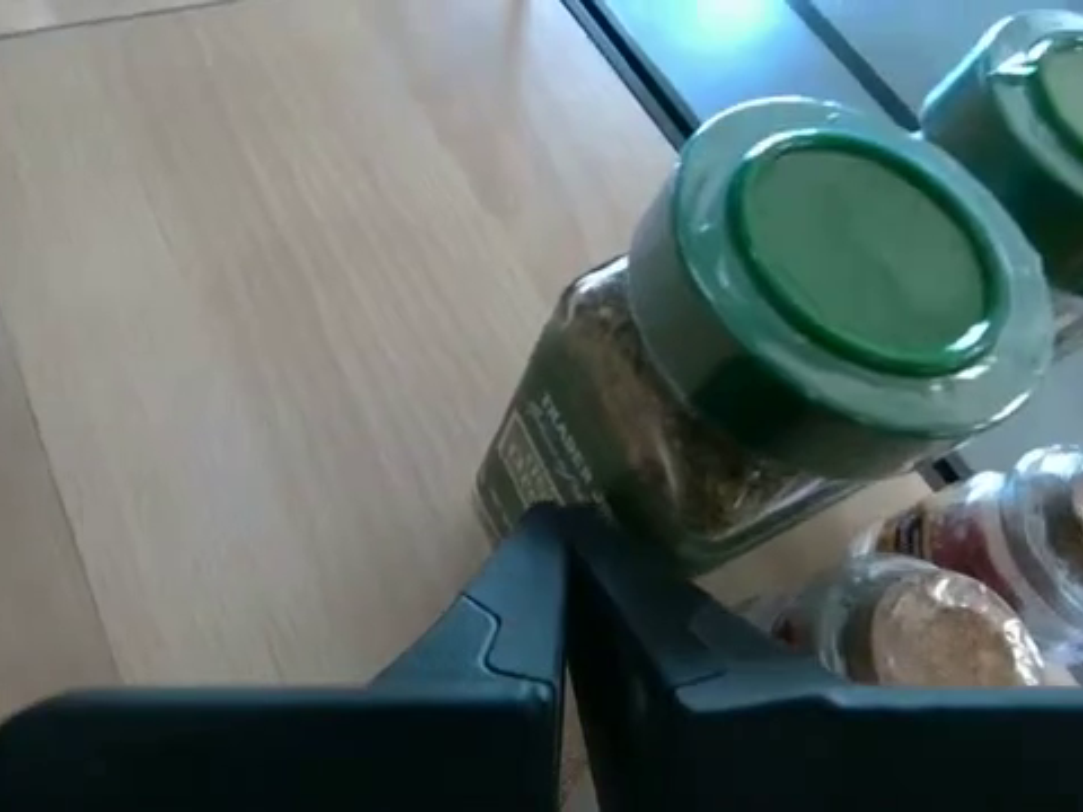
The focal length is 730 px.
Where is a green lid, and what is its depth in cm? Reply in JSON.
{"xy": [869, 260], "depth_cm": 8.0}
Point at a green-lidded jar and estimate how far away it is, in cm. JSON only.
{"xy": [808, 337], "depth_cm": 7.5}
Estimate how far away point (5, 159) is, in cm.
18.6
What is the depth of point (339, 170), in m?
0.205
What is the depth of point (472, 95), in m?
0.228
